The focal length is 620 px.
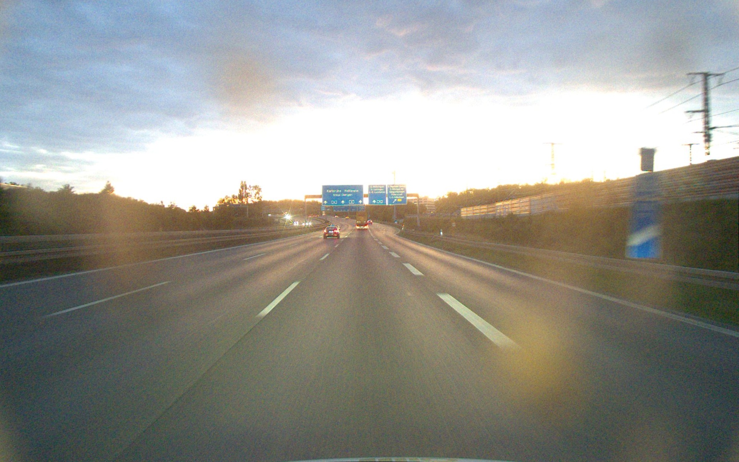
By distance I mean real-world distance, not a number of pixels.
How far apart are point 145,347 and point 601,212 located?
44.2 metres

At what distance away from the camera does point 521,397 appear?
18.4ft

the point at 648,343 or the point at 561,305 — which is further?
the point at 561,305

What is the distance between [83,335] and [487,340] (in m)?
5.57

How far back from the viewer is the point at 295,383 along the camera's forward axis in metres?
6.01

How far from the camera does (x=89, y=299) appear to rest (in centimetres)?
1264

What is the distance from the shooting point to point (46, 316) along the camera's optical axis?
10339 millimetres

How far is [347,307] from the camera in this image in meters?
11.7

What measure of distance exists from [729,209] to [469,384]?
30.0m

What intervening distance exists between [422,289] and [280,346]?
7.82m

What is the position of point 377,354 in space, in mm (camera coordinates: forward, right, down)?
(7501, 17, 1456)

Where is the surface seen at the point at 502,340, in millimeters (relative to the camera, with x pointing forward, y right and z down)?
(8464, 1729, 1466)

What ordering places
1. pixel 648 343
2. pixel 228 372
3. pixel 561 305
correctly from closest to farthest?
pixel 228 372 → pixel 648 343 → pixel 561 305

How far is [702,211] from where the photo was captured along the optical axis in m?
32.4

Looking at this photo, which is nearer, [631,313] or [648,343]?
[648,343]

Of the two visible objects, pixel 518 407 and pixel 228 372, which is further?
pixel 228 372

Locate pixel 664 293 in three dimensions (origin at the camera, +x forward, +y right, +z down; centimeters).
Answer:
(1324, 615, 136)

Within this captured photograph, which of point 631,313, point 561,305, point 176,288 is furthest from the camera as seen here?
point 176,288

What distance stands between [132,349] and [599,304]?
891 centimetres

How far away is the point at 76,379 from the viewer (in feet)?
20.1

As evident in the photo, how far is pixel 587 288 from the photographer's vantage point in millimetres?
15726

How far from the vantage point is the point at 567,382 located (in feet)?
20.0

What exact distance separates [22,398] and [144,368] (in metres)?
1.33
